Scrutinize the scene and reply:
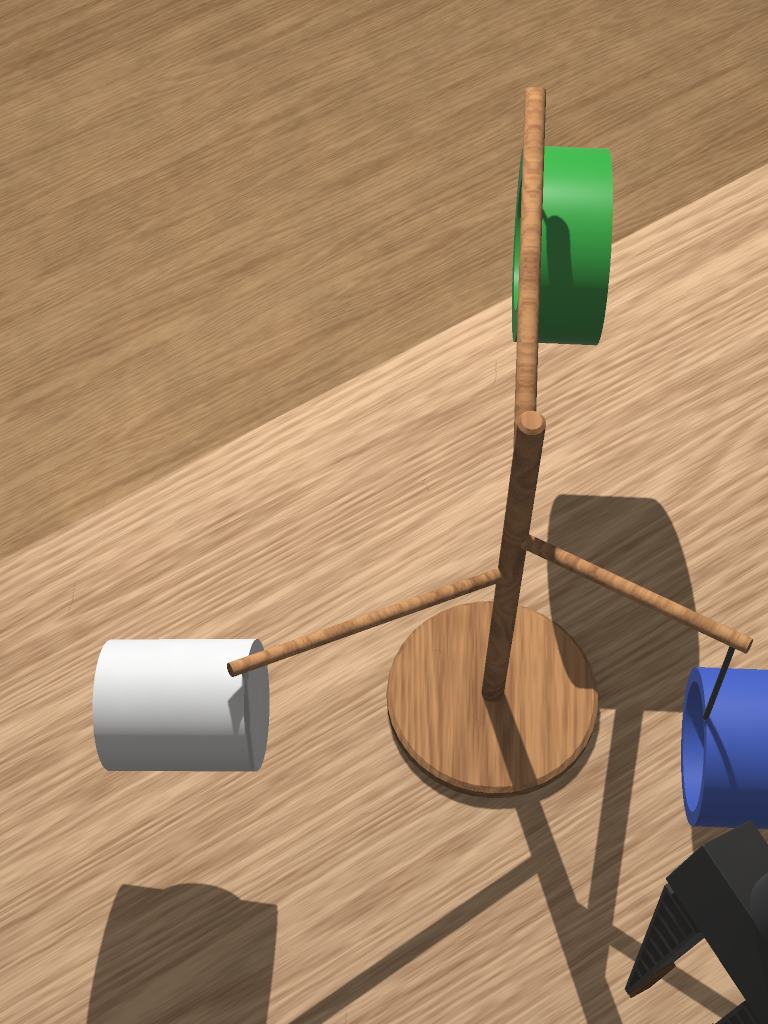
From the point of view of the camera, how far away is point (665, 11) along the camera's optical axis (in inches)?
99.76

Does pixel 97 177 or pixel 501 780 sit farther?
pixel 97 177

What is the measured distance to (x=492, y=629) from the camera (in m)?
1.106

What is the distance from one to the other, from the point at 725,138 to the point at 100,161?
31.59 inches

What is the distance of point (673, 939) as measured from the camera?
90.6 centimetres

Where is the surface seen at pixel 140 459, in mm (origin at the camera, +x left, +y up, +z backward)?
(280, 60, -2158)

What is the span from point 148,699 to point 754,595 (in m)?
0.448

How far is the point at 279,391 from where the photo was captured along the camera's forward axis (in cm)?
220.8

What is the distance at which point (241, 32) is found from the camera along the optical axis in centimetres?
250.4

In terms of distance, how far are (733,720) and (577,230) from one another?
11.31 inches

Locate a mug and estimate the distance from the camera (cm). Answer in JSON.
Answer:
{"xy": [179, 706], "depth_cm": 99.3}

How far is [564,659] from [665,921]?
1.024 feet

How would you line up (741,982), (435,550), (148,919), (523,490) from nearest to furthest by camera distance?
(741,982) < (523,490) < (148,919) < (435,550)

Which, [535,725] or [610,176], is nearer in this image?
[610,176]

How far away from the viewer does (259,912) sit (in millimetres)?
1128

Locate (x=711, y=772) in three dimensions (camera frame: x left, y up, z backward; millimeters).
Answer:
(-183, -146, -1050)

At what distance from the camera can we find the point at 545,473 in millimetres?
1290

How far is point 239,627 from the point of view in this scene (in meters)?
1.226
